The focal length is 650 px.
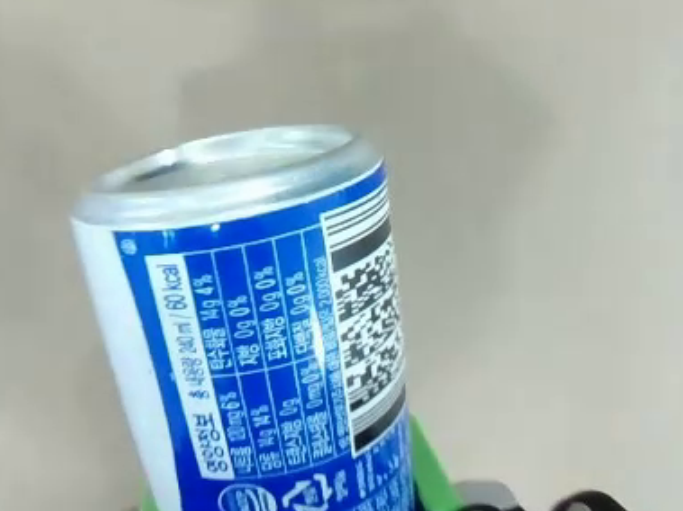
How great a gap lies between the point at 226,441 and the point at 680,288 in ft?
0.73

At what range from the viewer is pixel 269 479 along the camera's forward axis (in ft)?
0.30

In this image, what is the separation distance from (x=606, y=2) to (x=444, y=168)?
8.0 centimetres

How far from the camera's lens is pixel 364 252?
9.2 centimetres

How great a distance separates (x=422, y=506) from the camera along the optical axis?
0.11m

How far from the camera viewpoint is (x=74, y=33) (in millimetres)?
191

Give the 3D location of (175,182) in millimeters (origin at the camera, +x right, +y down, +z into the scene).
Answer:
(-22, -10, 86)

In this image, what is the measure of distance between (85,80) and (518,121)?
145 mm

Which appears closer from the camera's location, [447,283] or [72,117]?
[72,117]

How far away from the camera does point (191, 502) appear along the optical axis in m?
0.10

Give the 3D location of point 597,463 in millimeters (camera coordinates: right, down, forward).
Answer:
(120, 94, 276)

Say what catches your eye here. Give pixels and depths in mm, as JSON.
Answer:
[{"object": "blue can", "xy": [265, 402], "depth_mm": 89}]

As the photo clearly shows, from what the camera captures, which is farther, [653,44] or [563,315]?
[563,315]

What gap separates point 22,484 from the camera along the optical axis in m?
0.26

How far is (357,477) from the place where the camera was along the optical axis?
0.10m

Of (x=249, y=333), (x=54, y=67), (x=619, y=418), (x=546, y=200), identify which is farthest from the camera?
(x=619, y=418)

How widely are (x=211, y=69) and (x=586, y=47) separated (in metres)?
0.12

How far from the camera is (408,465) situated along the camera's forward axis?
111 mm
